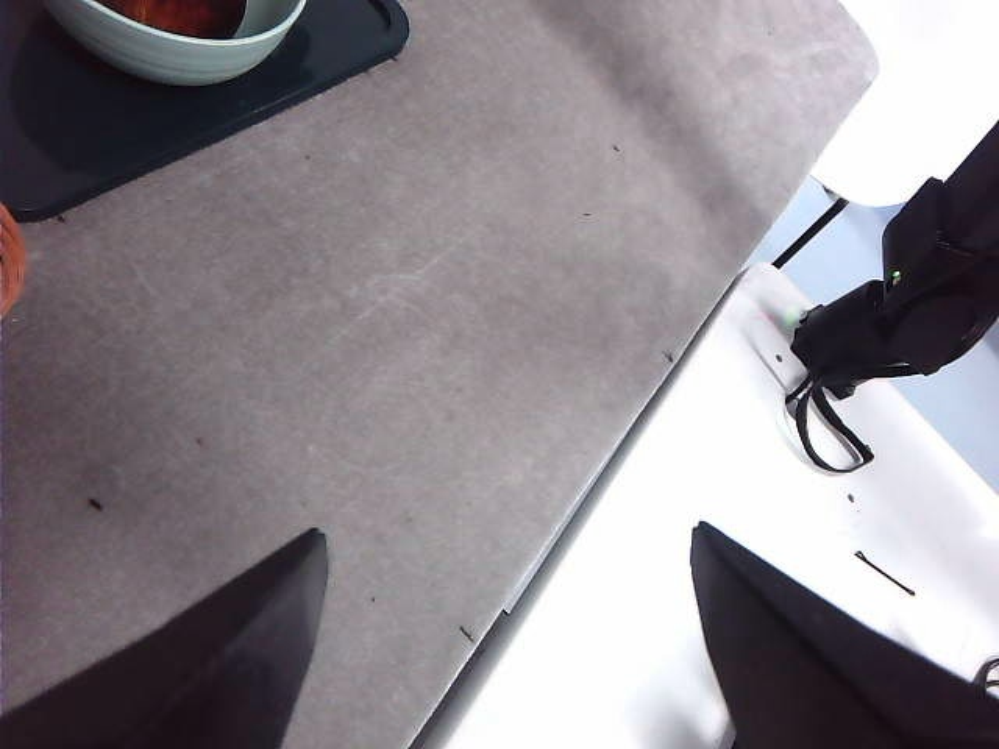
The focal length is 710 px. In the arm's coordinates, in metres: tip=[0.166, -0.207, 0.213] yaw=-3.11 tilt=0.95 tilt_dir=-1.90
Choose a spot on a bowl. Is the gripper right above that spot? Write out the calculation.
Bowl: at (172, 55)
Going straight down, the gripper lands at: (294, 675)
Gap right in the image ≈ -0.097 m
Gap up in the image ≈ 0.231 m
Image right, in the arm's axes = (cos(yaw), sin(yaw)) = (cos(-3.11), sin(-3.11)) = (-1.000, -0.032)
Image up, in the arm's axes = (-sin(yaw), cos(yaw)) = (0.032, -1.000)
Move = gap right × image right + gap up × image up = -0.097 × (-1.000, -0.032) + 0.231 × (0.032, -1.000) = (0.104, -0.228) m
Goal = tip + move = (0.166, -0.207) + (0.104, -0.228) = (0.270, -0.435) m
Length of the move = √(0.104² + (-0.228)²) = 0.251 m
Lined up (within 0.02 m)? 0.251 ≥ 0.02, so no
